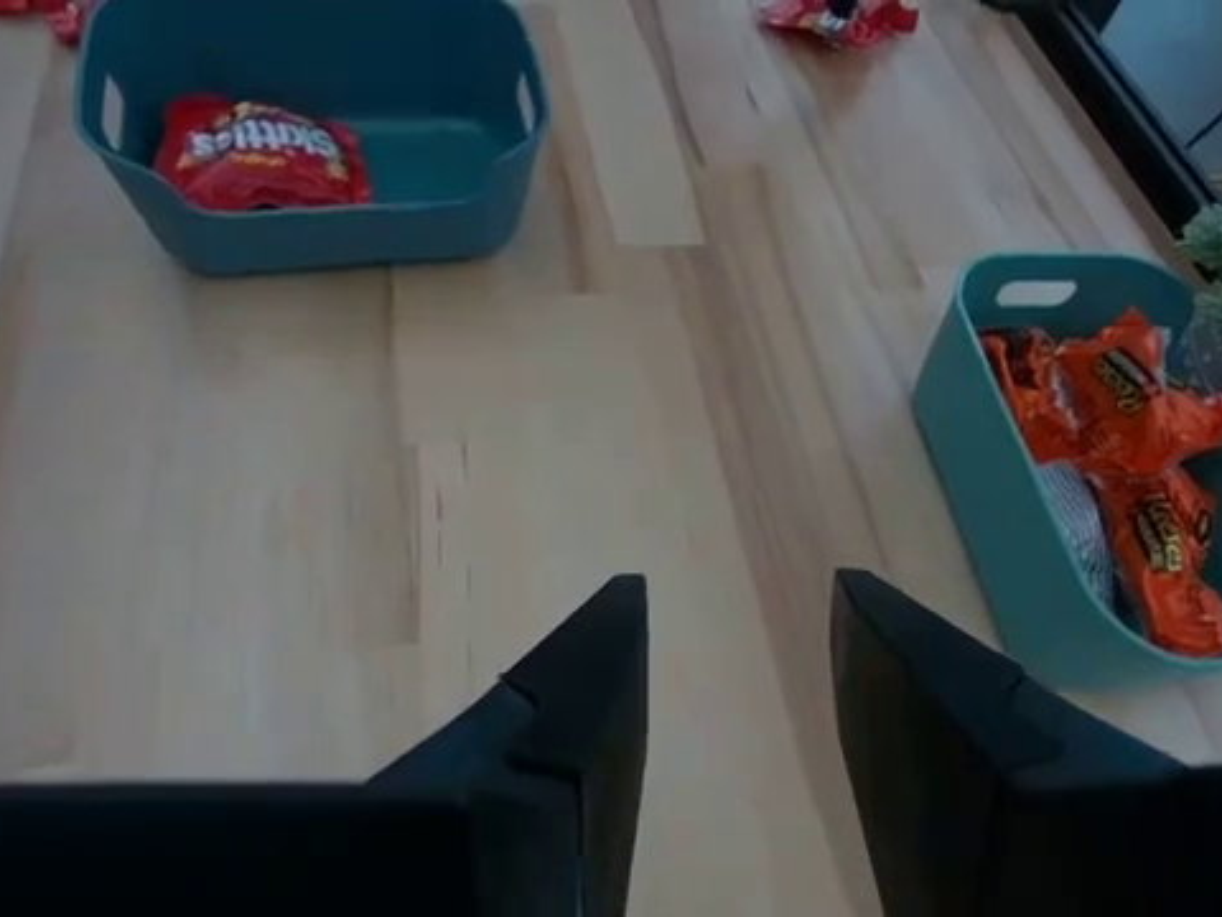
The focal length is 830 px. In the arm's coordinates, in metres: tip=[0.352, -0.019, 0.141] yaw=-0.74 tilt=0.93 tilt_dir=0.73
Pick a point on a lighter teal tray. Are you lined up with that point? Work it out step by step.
Lighter teal tray: pixel (1042, 551)
Going straight down, the gripper lands at: (609, 811)
Offset right in the image ≈ 0.126 m
Offset up in the image ≈ 0.069 m
Image right, in the arm's axes = (cos(yaw), sin(yaw)) = (cos(-0.74), sin(-0.74)) = (0.738, -0.674)
Image up, in the arm's axes = (-sin(yaw), cos(yaw)) = (0.674, 0.738)
Move = offset right × image right + offset up × image up = 0.126 × (0.738, -0.674) + 0.069 × (0.674, 0.738) = (0.139, -0.034) m
New position = tip + move = (0.352, -0.019) + (0.139, -0.034) = (0.491, -0.053) m
Length of the move = √(0.139² + (-0.034)²) = 0.143 m
Lined up (within 0.02 m)? 0.143 ≥ 0.02, so no
